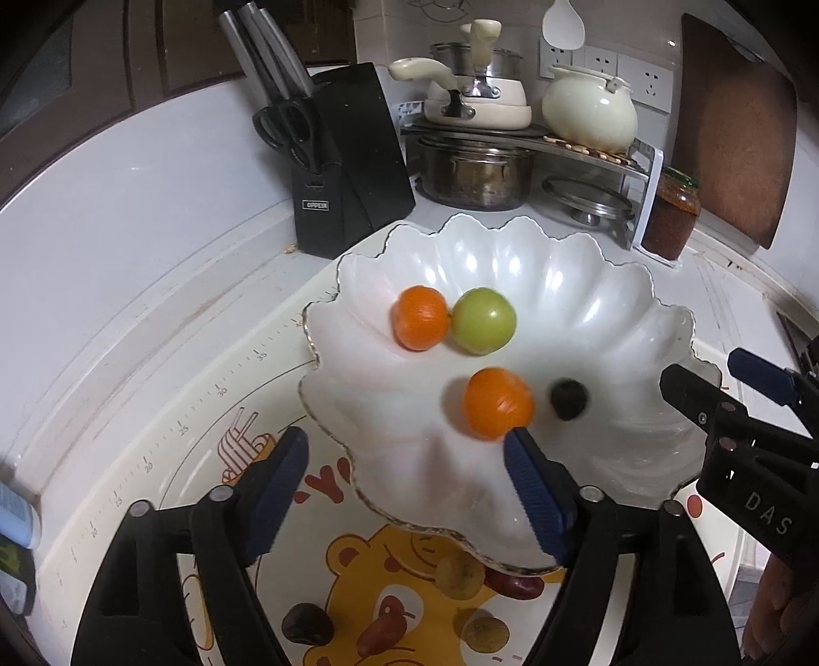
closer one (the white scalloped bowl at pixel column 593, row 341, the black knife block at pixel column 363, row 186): The white scalloped bowl.
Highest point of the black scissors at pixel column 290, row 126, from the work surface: 19.1 centimetres.
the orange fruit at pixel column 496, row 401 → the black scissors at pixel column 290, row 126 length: 30.5 centimetres.
